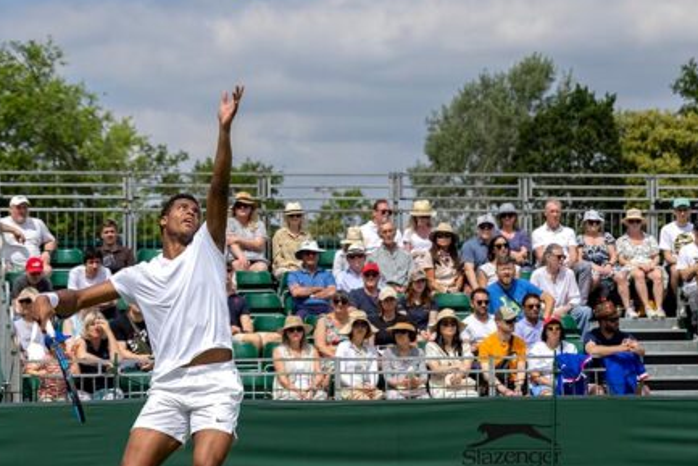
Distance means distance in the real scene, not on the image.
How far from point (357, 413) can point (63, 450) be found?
354 centimetres

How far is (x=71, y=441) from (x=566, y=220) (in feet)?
39.1

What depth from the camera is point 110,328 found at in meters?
20.0

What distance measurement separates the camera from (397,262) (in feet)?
73.3

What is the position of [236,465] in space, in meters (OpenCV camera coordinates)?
(-1.35, 2.78, 18.61)

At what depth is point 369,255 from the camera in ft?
73.5

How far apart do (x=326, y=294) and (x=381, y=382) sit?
2628 mm

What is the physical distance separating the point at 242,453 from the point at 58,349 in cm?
820

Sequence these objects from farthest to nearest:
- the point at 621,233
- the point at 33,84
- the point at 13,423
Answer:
the point at 33,84, the point at 621,233, the point at 13,423

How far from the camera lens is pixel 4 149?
74.0m

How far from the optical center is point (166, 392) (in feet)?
31.3

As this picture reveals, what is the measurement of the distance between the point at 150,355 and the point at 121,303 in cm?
204

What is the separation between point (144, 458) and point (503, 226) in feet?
48.8

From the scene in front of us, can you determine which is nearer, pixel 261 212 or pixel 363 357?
pixel 363 357

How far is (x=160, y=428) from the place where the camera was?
9495 millimetres

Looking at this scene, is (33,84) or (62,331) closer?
(62,331)

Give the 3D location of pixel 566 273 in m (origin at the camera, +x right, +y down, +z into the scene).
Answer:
(3.14, 0.58, 22.29)

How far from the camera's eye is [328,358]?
61.3 feet

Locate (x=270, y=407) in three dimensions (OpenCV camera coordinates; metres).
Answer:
(-0.96, 2.11, 18.85)

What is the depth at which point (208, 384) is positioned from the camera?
947 cm

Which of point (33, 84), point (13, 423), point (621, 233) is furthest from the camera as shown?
point (33, 84)

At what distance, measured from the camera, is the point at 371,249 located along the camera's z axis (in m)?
22.7

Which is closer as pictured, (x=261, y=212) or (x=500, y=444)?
(x=500, y=444)
